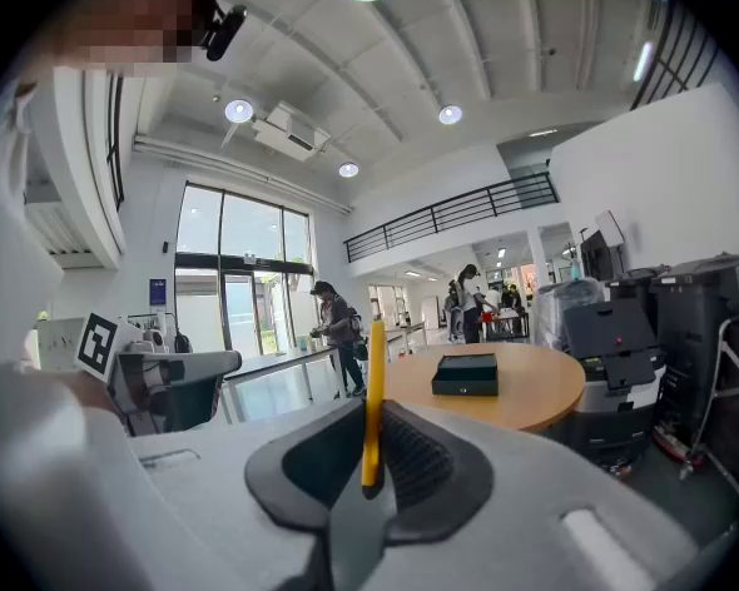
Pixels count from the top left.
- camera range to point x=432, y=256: 496.1 cm
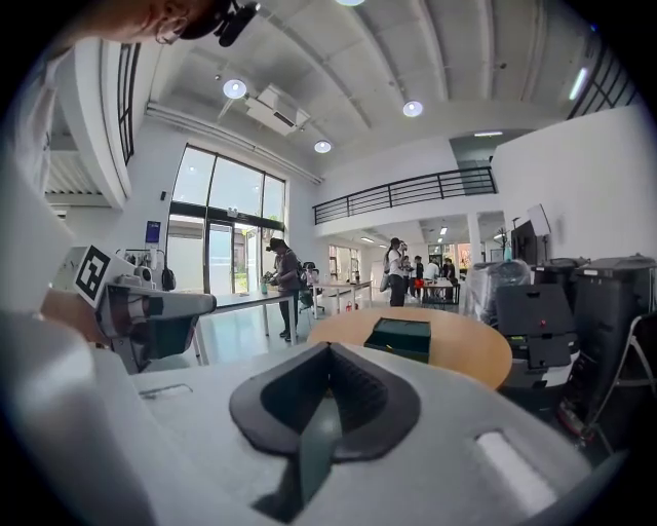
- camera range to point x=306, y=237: 557.2 cm
